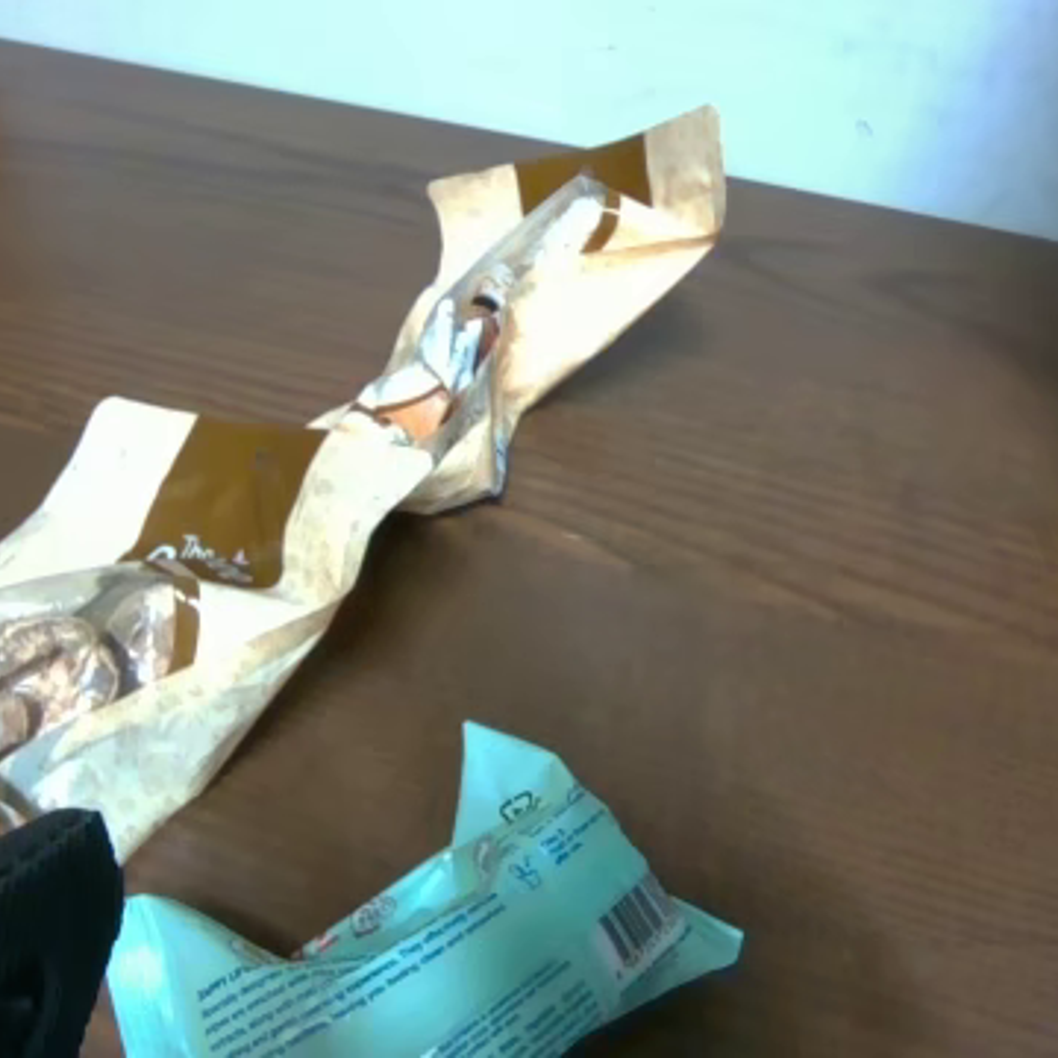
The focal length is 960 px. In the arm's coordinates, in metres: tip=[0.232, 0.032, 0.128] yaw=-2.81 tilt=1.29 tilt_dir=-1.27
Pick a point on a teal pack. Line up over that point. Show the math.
Teal pack: at (524, 938)
Spot straight below the gripper: below the image
Offset right in the image ≈ 0.003 m
Offset up in the image ≈ 0.036 m
Image right, in the arm's axes = (cos(yaw), sin(yaw)) = (cos(-2.81), sin(-2.81)) = (-0.946, -0.326)
Image up, in the arm's axes = (-sin(yaw), cos(yaw)) = (0.326, -0.946)
Move = offset right · image right + offset up · image up = 0.003 · (-0.946, -0.326) + 0.036 · (0.326, -0.946) = (0.009, -0.035) m
Target = tip + move = (0.232, 0.032) + (0.009, -0.035) = (0.241, -0.003) m
Length of the move = √(0.009² + (-0.035)²) = 0.036 m
Already lined up (within 0.02 m)? 0.036 ≥ 0.02, so no
